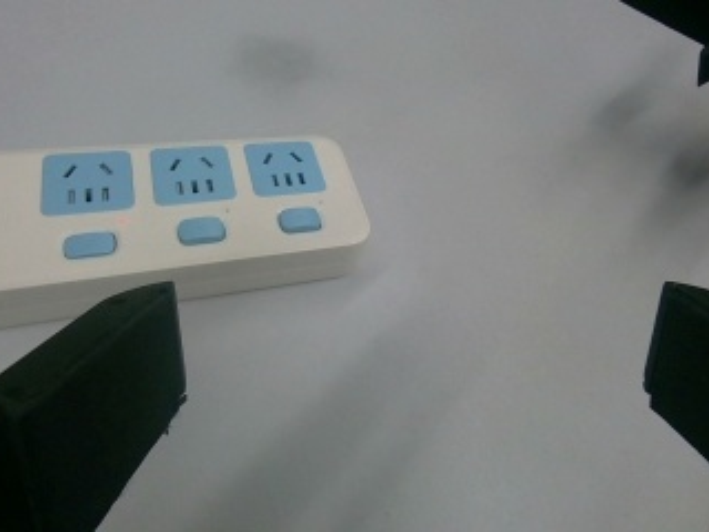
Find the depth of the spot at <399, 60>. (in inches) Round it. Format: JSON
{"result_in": 14}
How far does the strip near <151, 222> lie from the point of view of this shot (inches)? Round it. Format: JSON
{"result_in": 8}
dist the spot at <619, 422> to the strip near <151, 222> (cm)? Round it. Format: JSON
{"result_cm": 23}
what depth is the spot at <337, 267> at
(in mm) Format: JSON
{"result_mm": 228}
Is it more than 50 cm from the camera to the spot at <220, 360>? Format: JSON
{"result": false}
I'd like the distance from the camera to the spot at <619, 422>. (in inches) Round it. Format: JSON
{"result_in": 9}
